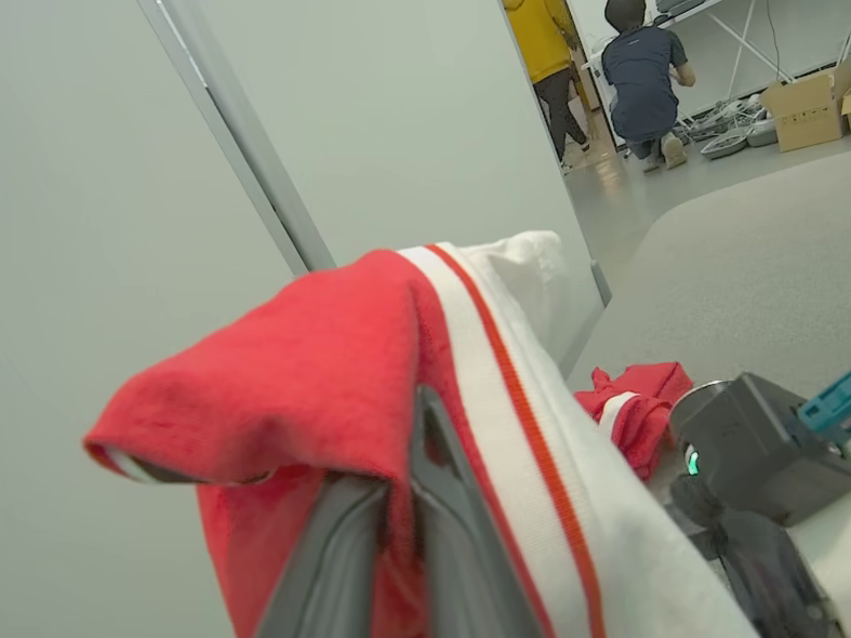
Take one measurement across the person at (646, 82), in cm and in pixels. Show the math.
Physical span ≈ 48.5 cm
Opposite edges: (613, 89), (694, 73)
Apparent span = √((694 − 613)² + (89 − 73)²) = 83 px
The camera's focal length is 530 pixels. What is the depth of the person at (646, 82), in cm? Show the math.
Distance from the camera = focal length × physical span ÷ apparent span = 530 × 48.5 ÷ 83 = 309.7 cm
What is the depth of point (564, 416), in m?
0.118
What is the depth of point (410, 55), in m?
1.000
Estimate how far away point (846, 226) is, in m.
0.736
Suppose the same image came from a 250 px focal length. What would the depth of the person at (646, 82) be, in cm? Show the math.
Distance from the camera = focal length × physical span ÷ apparent span = 250 × 48.5 ÷ 83 = 146.1 cm
